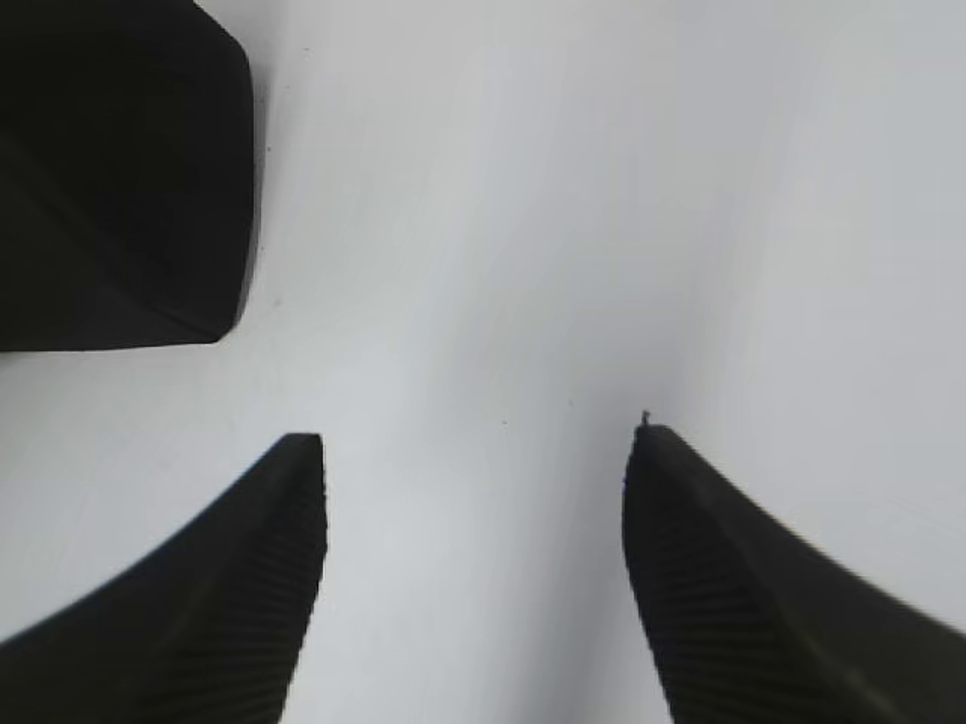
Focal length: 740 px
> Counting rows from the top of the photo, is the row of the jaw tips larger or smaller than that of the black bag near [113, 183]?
larger
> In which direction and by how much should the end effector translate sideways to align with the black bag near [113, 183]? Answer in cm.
13.2 cm to the left
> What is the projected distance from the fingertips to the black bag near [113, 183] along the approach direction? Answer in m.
0.179 m
